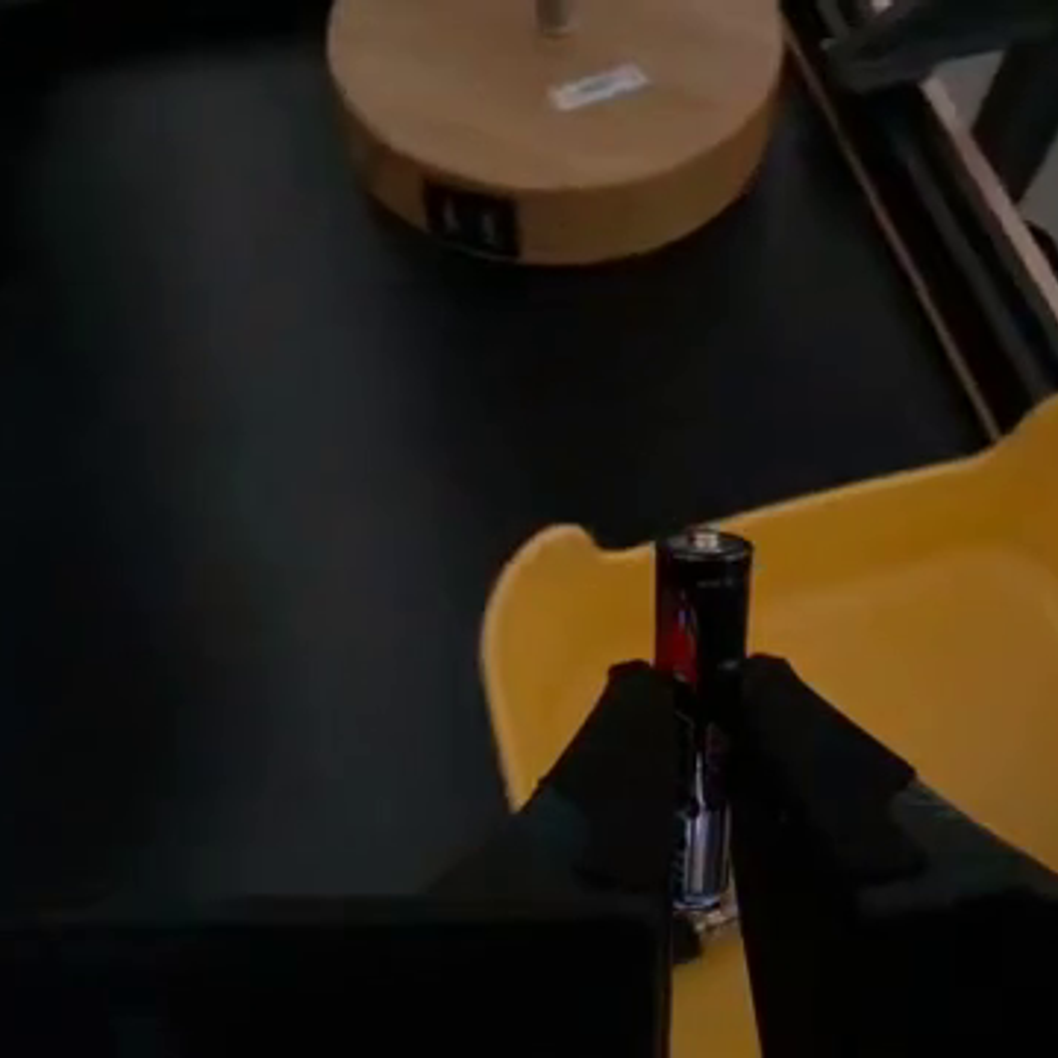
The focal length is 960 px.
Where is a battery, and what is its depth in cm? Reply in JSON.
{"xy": [706, 556], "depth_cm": 10.1}
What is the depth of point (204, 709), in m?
0.233
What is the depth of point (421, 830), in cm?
22.1
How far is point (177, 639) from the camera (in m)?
0.242
